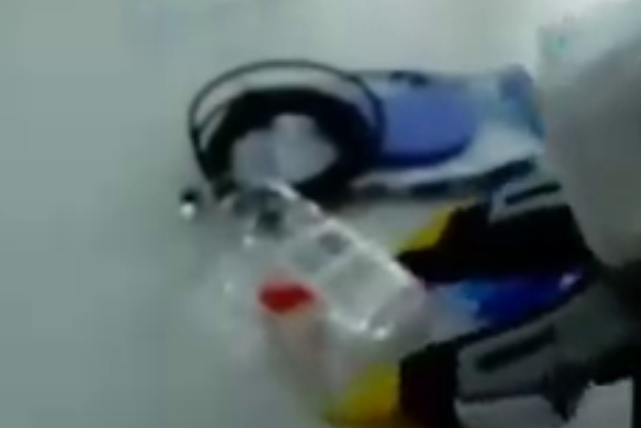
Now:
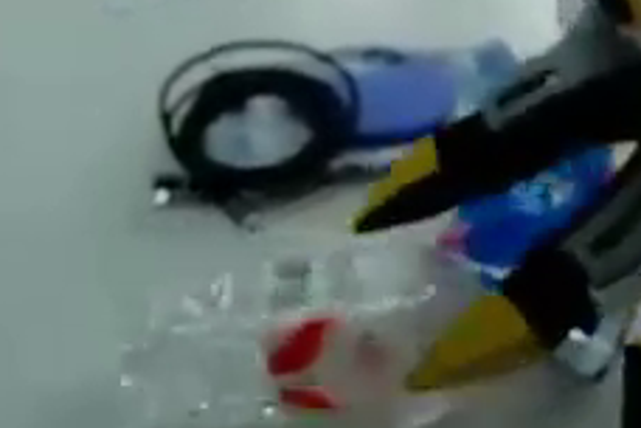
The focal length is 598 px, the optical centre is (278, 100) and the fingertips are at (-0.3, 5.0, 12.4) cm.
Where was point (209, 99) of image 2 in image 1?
[237, 116]
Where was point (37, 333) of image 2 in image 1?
[59, 340]
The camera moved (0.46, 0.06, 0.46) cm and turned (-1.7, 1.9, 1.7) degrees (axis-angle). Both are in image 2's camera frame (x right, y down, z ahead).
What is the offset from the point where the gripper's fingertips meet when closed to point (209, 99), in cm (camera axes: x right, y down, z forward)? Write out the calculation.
Match in image 1: (237, 116)
Lens distortion: small
Without the rotation = (237, 116) rotated by (1.7, -1.9, -1.7) degrees = (217, 100)
Parallax in x = 217 - 209 = 8 px, too small to triangulate
Depth ~ 37.2 cm
Right of the camera = (x - centre x) * depth / focal length = (209 - 278) * 37.2 / 598 = -4.3 cm
Down from the camera = (y - centre y) * depth / focal length = (99 - 100) * 37.2 / 598 = -0.1 cm
Offset = (right, down, depth) - fingertips = (-4.3, -0.1, 37.2) - (-0.3, 5.0, 12.4) = (-4.0, -5.1, 24.8) cm
If I closed now, would that point be between the fingertips? no
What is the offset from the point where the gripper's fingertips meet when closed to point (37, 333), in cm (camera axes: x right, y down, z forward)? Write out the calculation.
Match in image 1: (59, 340)
Lens distortion: too large to triangulate
Depth ~ 25.6 cm
Right of the camera ~ -11.6 cm
Down from the camera ~ 11.3 cm
Offset = (right, down, depth) - fingertips = (-11.6, 11.3, 25.6) - (-0.3, 5.0, 12.4) = (-11.3, 6.3, 13.2) cm
If I closed now, would that point be between the fingertips? no
